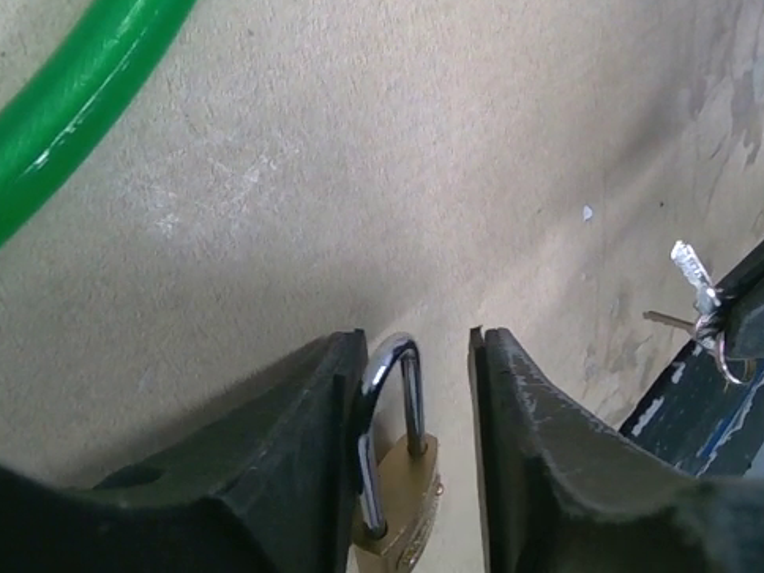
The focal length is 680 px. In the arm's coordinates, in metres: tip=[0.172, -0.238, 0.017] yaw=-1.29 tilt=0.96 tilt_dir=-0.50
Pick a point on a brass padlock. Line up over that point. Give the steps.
Brass padlock: at (398, 482)
Going straight down, the gripper lands at: (378, 327)
Error right in the image ≈ -0.005 m (as if seen from straight overhead; perspective puts the point's pixel right of the landing spot)
Error up in the image ≈ -0.032 m
Image right, in the arm's axes = (cos(yaw), sin(yaw)) = (cos(-1.29), sin(-1.29)) = (0.277, -0.961)
Image up, in the arm's axes = (-sin(yaw), cos(yaw)) = (0.961, 0.277)
Move = error right · image right + error up · image up = -0.005 · (0.277, -0.961) + (-0.032) · (0.961, 0.277) = (-0.032, -0.004) m
Target = tip + move = (0.172, -0.238) + (-0.032, -0.004) = (0.140, -0.242) m
Distance to move = √((-0.032)² + (-0.004)²) = 0.032 m
Lined up already (within 0.02 m)? 0.032 ≥ 0.02, so no
